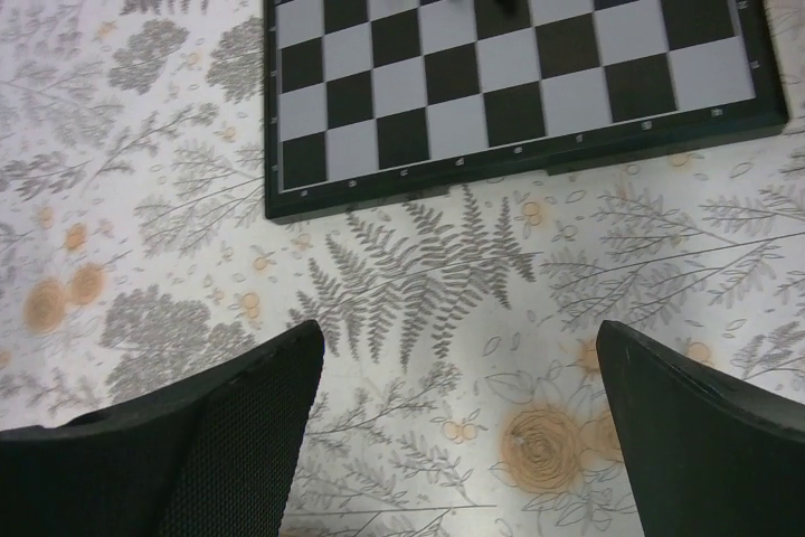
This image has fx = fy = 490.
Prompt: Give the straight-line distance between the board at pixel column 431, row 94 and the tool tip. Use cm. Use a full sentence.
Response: The separation between the fingertips and the board at pixel column 431, row 94 measures 17.0 cm.

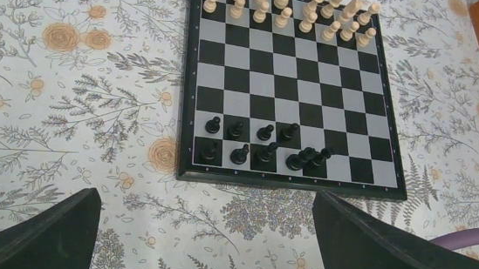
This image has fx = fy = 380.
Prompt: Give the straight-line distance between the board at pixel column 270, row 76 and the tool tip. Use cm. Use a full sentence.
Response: The separation between the fingertips and the board at pixel column 270, row 76 measures 33.9 cm.

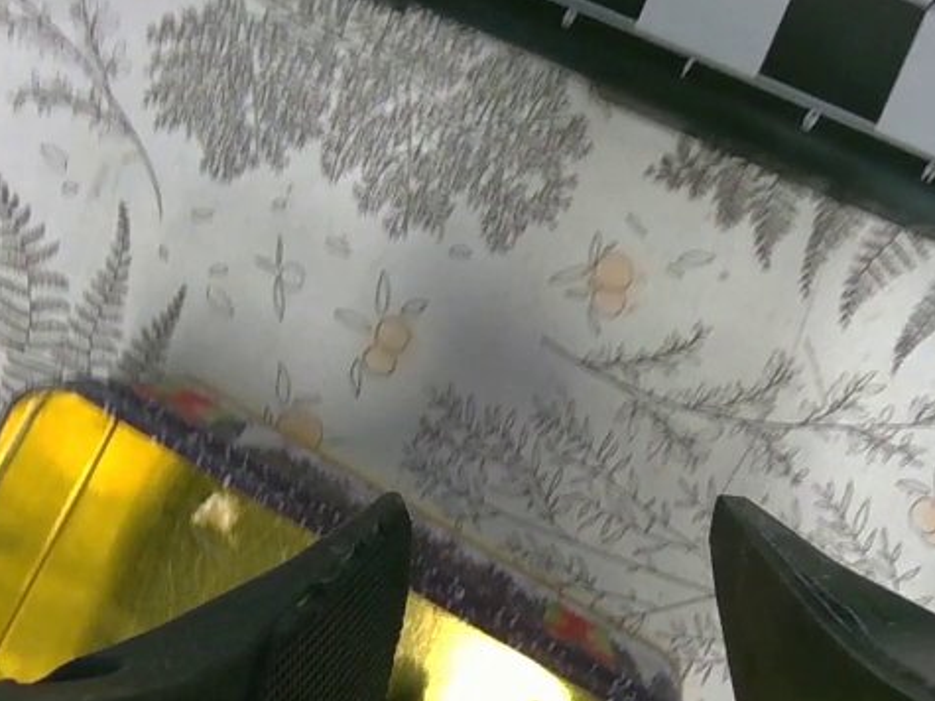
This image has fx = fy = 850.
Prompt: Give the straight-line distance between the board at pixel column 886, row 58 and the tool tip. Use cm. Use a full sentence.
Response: The separation between the fingertips and the board at pixel column 886, row 58 measures 14.1 cm.

